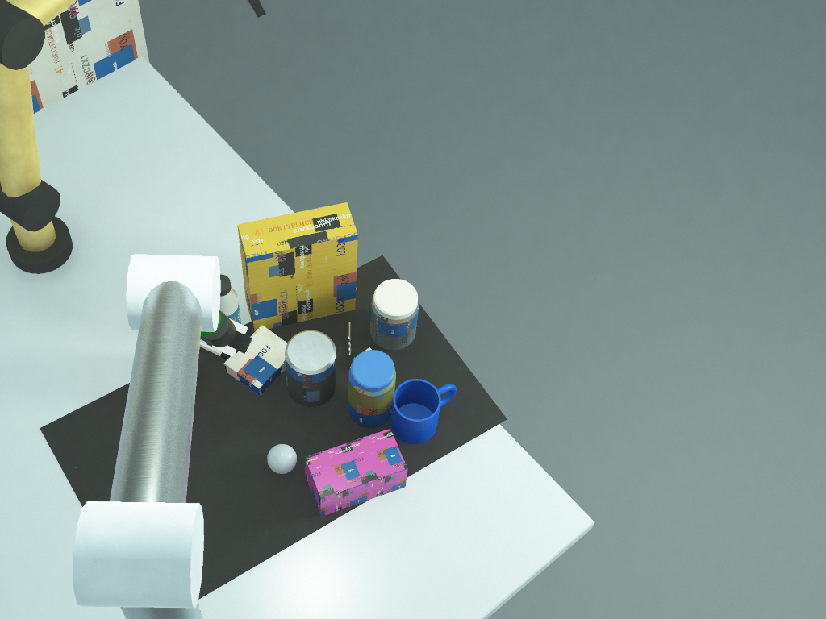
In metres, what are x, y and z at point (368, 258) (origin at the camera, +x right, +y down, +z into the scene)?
(-0.101, -0.116, 2.661)

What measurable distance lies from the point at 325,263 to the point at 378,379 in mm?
199

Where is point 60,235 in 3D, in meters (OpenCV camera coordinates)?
(-0.558, -0.117, 1.864)

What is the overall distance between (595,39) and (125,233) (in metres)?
1.599

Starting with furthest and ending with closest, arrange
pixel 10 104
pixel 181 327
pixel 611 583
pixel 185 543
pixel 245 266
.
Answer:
1. pixel 611 583
2. pixel 245 266
3. pixel 10 104
4. pixel 181 327
5. pixel 185 543

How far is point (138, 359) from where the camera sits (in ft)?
3.934

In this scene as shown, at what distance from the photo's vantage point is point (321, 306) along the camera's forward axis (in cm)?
182.6

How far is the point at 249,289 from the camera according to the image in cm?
173.3

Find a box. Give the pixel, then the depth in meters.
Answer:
(259, 361), 1.776 meters

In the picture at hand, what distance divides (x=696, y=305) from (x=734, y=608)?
693 millimetres

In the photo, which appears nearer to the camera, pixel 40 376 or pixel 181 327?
pixel 181 327

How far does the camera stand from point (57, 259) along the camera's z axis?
6.079 feet

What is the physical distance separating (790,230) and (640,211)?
0.357 meters

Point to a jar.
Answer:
(394, 314)

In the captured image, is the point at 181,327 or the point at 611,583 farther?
the point at 611,583

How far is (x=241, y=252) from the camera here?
1726 millimetres

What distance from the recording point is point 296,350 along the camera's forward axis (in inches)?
66.68

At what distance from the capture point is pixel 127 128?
2031mm

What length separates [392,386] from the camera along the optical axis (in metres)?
1.671
